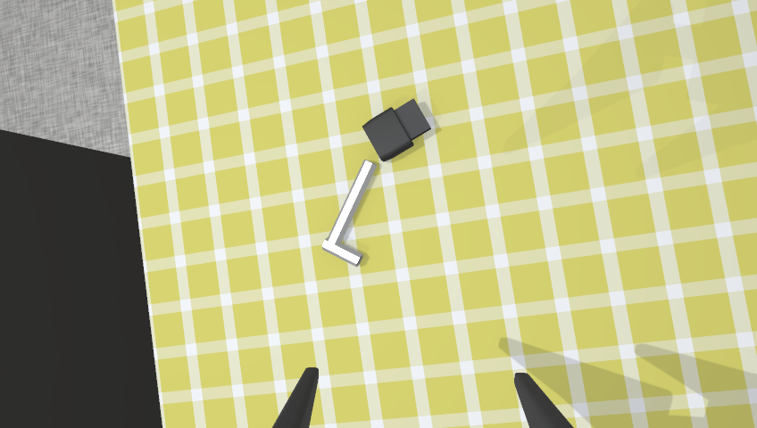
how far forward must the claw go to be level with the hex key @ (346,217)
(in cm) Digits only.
12.8

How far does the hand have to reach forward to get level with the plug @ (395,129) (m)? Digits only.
0.132

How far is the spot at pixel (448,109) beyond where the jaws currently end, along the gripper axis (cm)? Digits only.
14.3

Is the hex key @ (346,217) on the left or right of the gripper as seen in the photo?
left

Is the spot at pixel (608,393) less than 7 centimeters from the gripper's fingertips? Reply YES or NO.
NO.

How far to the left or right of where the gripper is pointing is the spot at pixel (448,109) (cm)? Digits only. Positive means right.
2.6

